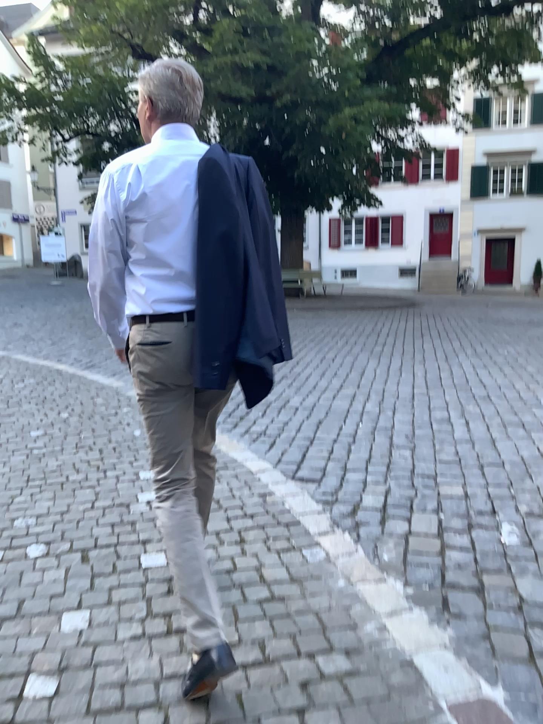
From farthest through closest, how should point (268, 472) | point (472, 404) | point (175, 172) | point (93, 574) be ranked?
1. point (472, 404)
2. point (268, 472)
3. point (93, 574)
4. point (175, 172)

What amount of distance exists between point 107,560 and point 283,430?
6.76ft

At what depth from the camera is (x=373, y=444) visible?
4.00 m

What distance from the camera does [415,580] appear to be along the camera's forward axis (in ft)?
7.93

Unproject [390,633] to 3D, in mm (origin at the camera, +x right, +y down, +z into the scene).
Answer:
(410, 954, 2066)

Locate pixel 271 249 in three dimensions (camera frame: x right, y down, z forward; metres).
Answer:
(0.00, -0.32, 1.84)

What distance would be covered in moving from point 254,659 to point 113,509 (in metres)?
1.33

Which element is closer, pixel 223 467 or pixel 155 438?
pixel 155 438

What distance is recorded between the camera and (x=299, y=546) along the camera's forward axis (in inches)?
105

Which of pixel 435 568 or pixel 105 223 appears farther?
pixel 435 568

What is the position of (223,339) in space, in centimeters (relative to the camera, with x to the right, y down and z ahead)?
(-14, -4, 176)

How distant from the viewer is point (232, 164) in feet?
5.77

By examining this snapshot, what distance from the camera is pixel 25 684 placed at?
178 centimetres

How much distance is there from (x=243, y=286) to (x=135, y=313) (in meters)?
0.33

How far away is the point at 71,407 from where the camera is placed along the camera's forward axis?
4.98m

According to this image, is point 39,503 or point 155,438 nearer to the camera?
point 155,438

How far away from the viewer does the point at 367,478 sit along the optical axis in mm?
3438

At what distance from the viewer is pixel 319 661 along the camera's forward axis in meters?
1.91

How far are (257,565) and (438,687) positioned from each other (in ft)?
2.90

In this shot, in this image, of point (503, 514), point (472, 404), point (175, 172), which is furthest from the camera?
point (472, 404)

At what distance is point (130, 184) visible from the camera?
172cm

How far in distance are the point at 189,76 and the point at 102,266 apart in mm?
631

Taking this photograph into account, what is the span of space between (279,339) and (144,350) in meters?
0.40
